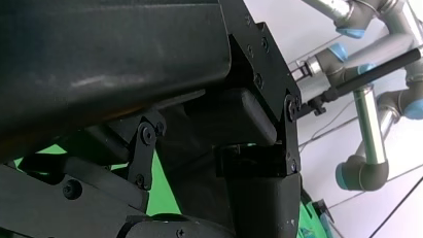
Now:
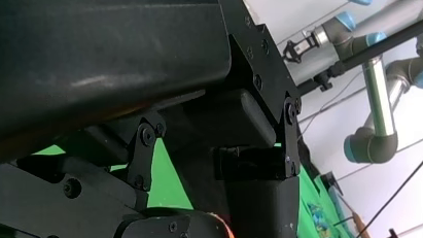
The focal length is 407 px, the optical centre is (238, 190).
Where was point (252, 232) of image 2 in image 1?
[254, 227]
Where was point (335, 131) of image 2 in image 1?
[326, 159]
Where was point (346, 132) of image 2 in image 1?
[337, 160]
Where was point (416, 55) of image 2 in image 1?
[405, 87]
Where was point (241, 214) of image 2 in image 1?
[243, 209]
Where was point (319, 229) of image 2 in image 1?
out of view
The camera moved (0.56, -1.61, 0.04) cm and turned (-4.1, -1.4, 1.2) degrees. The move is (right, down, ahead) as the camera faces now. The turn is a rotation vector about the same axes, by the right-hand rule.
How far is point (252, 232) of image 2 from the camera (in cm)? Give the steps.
Same point in image 1: (254, 227)
Lens distortion: small
With the camera's turn undone = (254, 227) rotated by (4.1, 1.4, -1.2) degrees = (264, 197)
Parallax in y = 197 - 232 = -35 px
Pixels from centre = 197 - 190 = 7 px
Depth = (focal length * move down - pixels from centre * move ahead) / parallax = (407 * (-1.61) - 7 * 0.04) / (-35) = (-655.27 - 0.28) / (-35) = -655.55 / (-35) = 18.7 cm
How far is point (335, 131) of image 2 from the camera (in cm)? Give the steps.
Same point in image 1: (326, 159)
Lens distortion: small
With the camera's turn undone = (326, 159) rotated by (4.1, 1.4, -1.2) degrees = (336, 127)
Parallax in y = 127 - 131 = -4 px, too small to triangulate
Estimated depth ≈ 180.7 cm
